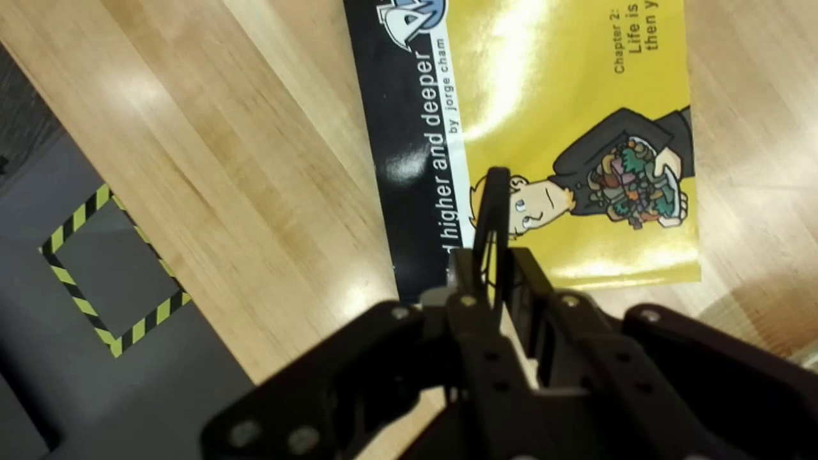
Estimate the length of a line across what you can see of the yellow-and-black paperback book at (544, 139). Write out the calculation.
Physical size: about 19.2 cm
Opposite edges: (371, 150), (691, 130)
Size in pixels = sqrt((691 - 371)^2 + (150 - 130)^2) = 321 px
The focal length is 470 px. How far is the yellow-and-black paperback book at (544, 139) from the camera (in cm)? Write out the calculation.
Distance = focal length * physical size / size in pixels = 470 * 19.2 / 321 = 28.1 cm
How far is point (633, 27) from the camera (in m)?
0.265
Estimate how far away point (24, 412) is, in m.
1.787
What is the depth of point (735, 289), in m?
0.293
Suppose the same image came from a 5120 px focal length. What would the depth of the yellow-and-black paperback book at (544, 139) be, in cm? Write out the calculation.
Distance = focal length * physical size / size in pixels = 5120 * 19.2 / 321 = 306.2 cm
